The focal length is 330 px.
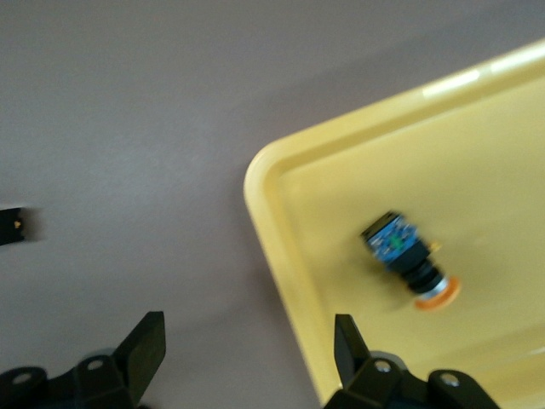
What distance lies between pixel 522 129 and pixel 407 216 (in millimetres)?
112

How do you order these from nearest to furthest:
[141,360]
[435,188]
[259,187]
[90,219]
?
[141,360], [259,187], [435,188], [90,219]

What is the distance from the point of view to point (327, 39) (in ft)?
0.856

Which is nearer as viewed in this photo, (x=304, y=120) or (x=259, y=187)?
(x=259, y=187)

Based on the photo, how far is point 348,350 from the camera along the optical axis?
12.1 cm

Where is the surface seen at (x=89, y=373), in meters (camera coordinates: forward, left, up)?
(0.104, 0.059, -0.054)

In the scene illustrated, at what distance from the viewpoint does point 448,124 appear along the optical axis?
26.1 cm

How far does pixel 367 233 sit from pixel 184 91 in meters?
0.189

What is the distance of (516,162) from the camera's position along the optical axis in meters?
0.261

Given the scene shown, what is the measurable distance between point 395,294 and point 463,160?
0.403ft

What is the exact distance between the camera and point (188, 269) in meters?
0.286

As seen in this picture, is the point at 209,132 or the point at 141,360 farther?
the point at 209,132

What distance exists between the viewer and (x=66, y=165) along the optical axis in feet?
0.928

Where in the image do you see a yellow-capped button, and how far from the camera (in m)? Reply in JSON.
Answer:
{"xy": [408, 260], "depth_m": 0.245}

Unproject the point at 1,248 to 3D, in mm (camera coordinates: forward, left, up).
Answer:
(293, 246, -38)

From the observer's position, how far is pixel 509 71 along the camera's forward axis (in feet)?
0.749

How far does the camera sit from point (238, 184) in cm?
27.6

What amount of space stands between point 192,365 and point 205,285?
7.7 cm
